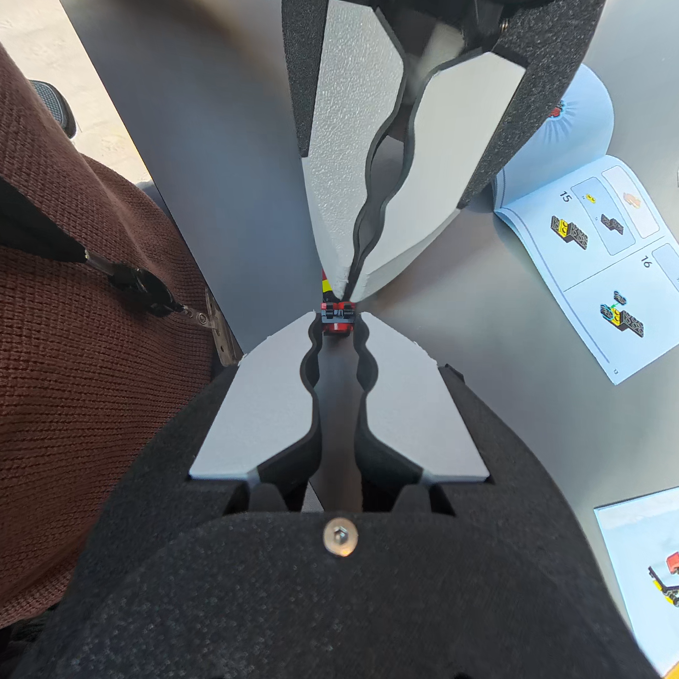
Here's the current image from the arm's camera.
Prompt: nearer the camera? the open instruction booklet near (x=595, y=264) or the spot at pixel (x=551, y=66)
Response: spot at pixel (x=551, y=66)

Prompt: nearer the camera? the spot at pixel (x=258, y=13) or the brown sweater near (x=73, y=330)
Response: brown sweater near (x=73, y=330)

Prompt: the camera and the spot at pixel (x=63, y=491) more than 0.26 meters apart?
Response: no

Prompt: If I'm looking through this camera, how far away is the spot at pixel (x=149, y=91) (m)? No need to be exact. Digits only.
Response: 0.20

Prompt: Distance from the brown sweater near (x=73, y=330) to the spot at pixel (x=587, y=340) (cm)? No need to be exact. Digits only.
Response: 29

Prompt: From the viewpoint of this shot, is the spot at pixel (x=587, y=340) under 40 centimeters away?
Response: yes

